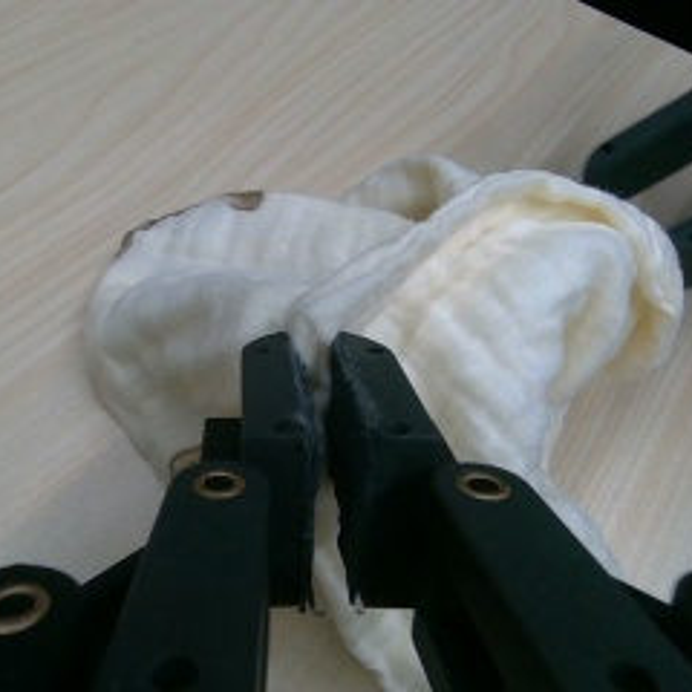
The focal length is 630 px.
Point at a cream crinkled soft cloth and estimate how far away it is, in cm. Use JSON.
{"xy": [506, 275], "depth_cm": 12.4}
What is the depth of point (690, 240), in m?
0.17
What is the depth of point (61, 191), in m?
0.22
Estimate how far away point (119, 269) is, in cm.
18.3
